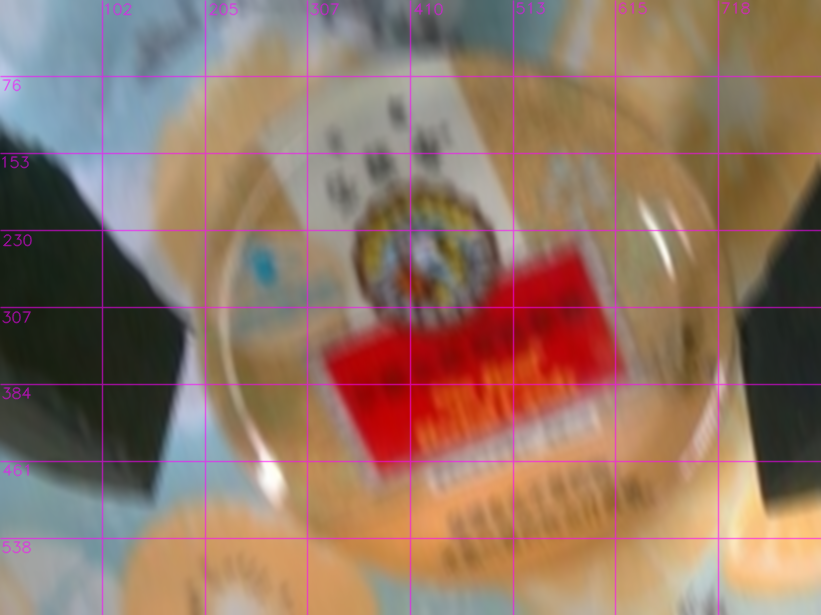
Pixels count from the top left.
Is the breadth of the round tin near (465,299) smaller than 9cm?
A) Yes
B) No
A) Yes
